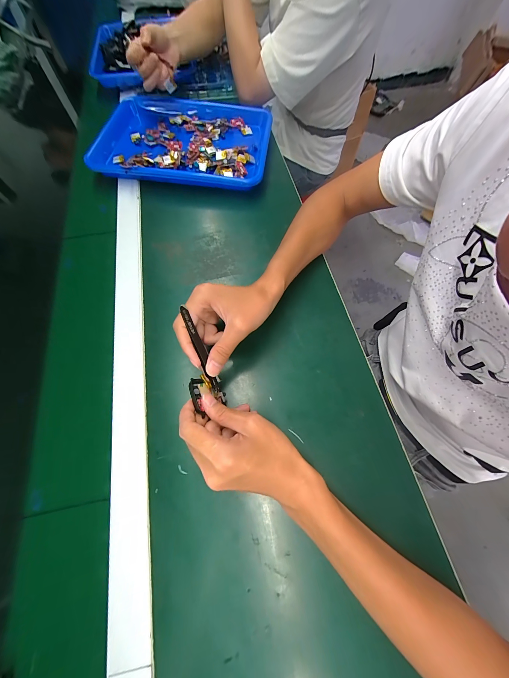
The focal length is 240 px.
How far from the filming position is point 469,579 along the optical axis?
0.78 meters

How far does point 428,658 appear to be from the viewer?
7.23 inches

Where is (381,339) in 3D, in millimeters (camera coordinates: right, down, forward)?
(262, 2, 496)

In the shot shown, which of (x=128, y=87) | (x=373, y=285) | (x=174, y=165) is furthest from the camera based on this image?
(x=373, y=285)

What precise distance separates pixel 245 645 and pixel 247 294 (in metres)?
0.34

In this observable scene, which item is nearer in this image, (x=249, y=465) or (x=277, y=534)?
(x=249, y=465)

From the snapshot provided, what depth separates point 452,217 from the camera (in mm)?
243

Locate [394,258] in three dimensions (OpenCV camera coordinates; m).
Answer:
(0.745, -0.426, 1.275)

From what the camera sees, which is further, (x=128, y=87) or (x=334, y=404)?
(x=128, y=87)

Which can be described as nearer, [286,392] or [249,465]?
[249,465]

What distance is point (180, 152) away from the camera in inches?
18.49

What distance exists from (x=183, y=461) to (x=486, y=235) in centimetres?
38.6

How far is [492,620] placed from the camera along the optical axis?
72.6cm

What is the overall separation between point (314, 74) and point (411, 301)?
538 millimetres

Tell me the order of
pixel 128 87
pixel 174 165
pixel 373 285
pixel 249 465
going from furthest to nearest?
pixel 373 285, pixel 128 87, pixel 174 165, pixel 249 465

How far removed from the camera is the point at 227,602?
0.23 metres

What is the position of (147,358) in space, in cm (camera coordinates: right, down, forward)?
(-14.6, 2.6, 32.8)

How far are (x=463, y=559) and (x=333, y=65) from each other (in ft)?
4.82

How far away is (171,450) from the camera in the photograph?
285 millimetres

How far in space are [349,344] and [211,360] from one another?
200mm

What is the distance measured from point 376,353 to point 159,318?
0.42 metres

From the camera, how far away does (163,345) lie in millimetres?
337

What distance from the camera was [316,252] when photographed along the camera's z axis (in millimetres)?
371
